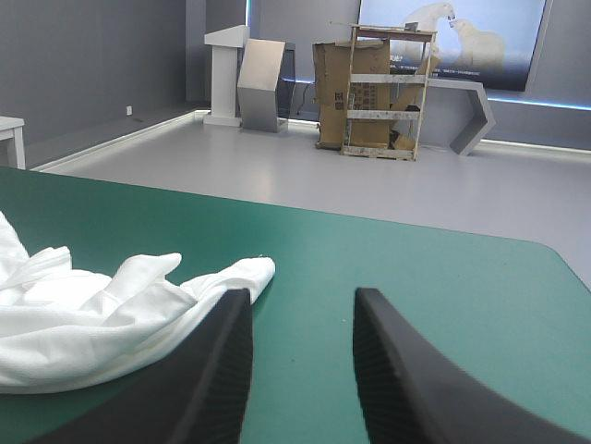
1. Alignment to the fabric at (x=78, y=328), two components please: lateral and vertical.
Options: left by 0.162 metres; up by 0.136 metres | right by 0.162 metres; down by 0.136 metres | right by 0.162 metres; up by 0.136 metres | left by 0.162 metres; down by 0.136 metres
left by 0.162 metres; down by 0.136 metres
